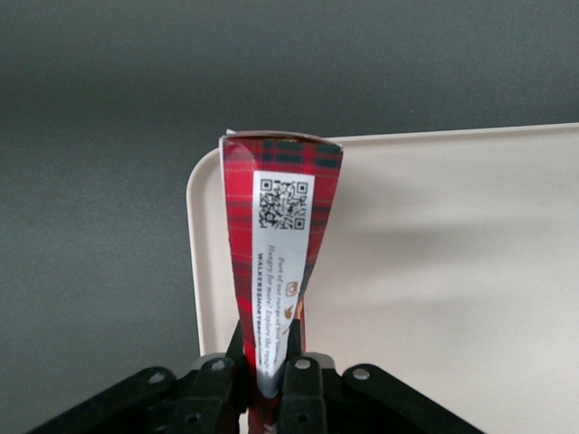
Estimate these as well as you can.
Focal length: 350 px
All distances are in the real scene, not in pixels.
The direct distance between the point at column 348, row 90 and the point at column 244, row 203 works out to 17.0 centimeters.
The depth of the point at column 244, row 203 is 11.0 centimeters.
As far as I can tell, the point at column 223, row 334 is 24.5 centimeters from the camera.
The distance from the camera to the point at column 30, row 239 is 23.5 centimeters.
The distance separating the point at column 204, row 168 and the point at column 30, row 239 is roughly 12.6 centimeters.
The distance from the camera to the point at column 348, row 90 comes out to 24.6 centimeters.
From the lens, the point at column 564, row 95 is about 25.6 centimeters away.
